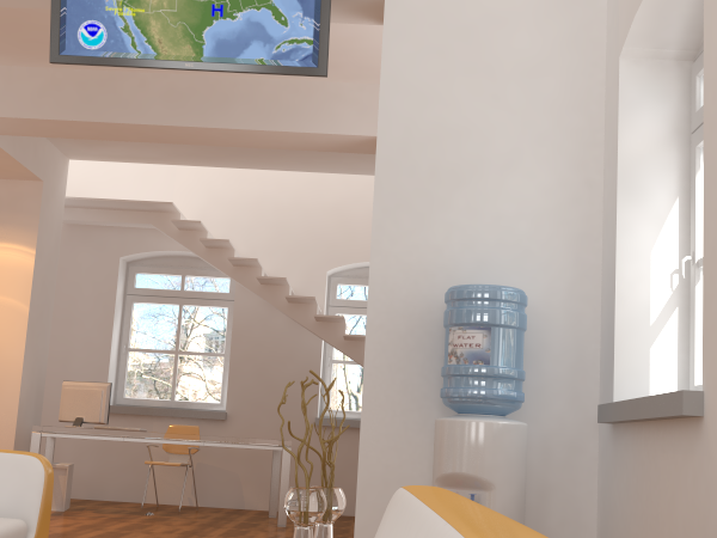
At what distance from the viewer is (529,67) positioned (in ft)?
17.4

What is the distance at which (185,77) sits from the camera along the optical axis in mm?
7878

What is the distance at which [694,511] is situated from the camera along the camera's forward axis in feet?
11.3

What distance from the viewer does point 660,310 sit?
15.7ft

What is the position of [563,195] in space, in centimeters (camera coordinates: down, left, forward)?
(-36, -100, 518)

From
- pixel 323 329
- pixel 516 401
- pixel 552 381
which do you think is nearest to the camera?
pixel 516 401

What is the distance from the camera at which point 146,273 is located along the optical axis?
1200 cm

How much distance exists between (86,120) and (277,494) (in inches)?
170

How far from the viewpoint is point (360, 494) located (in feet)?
16.3

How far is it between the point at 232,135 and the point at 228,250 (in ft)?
10.3

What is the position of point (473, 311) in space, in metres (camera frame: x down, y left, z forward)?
(0.19, -0.51, 4.66)

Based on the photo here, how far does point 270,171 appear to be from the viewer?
38.8ft

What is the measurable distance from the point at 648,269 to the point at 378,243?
127 cm

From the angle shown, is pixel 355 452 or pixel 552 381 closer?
pixel 552 381

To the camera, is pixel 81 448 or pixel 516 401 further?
pixel 81 448

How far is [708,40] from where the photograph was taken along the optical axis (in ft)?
11.7

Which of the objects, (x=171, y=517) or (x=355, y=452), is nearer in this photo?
(x=171, y=517)

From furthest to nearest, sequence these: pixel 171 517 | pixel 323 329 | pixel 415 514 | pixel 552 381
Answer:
pixel 323 329 → pixel 171 517 → pixel 552 381 → pixel 415 514

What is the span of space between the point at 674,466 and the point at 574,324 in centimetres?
144

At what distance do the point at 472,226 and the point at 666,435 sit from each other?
65.2 inches

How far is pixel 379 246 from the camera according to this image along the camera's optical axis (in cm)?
516

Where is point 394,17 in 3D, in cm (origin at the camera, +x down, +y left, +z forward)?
(-127, -18, 535)

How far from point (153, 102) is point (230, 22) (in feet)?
9.09
